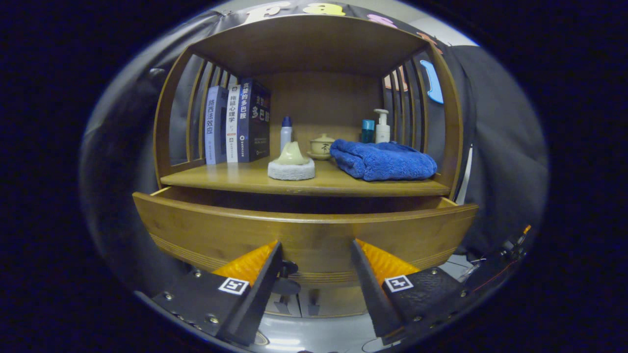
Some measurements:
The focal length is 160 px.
estimated depth of the soft blue towel at <382, 161>: 21.2 cm
nearer of the sponge at <291, 164> and the drawer at <304, 235>: The drawer
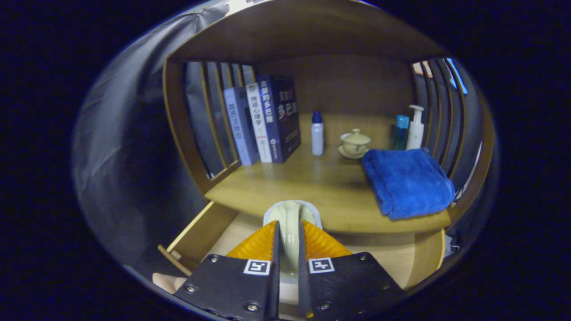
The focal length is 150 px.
estimated depth of the saucer at <352, 157>: 34.4 cm
nearer of the folded blue towel at <407, 182> and the open wooden drawer at <196, 236>: The folded blue towel
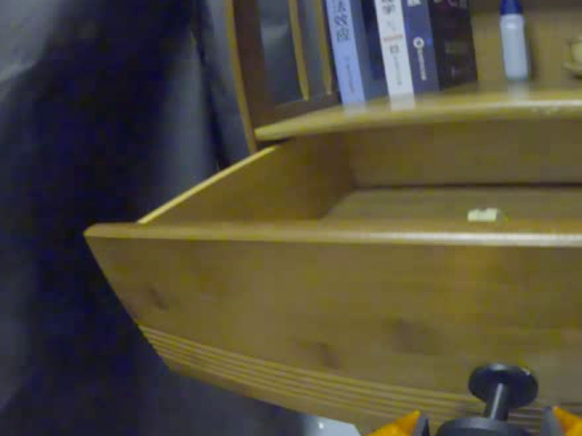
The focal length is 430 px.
estimated depth of the drawer at <556, 317>: 11.2 cm
nearer of point <292, 152> and the countertop at <423, 110>: The countertop at <423, 110>
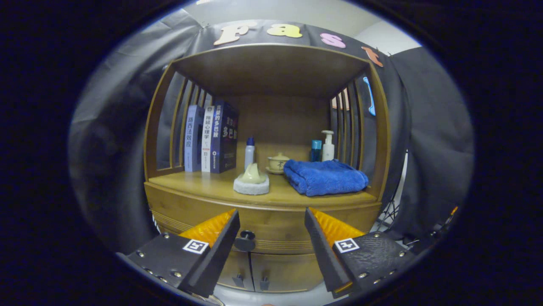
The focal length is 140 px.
estimated depth of the drawer at <271, 231>: 20.4 cm
nearer of point <219, 66> and point <370, 120>: Point <219, 66>
